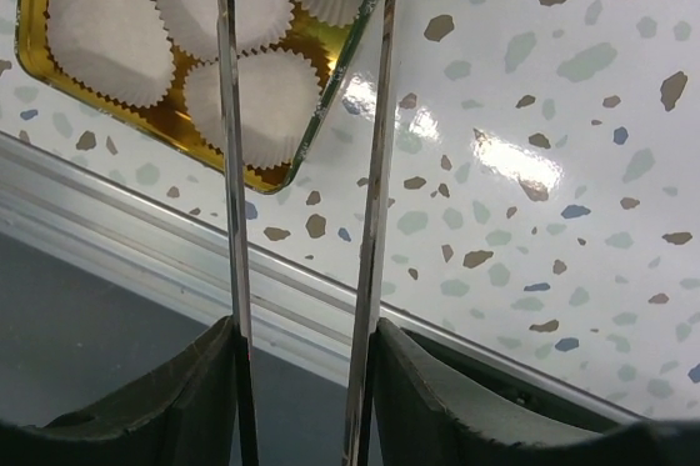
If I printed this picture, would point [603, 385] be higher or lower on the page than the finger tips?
lower
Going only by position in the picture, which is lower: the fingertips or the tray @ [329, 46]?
the fingertips
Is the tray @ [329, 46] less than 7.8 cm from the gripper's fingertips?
no
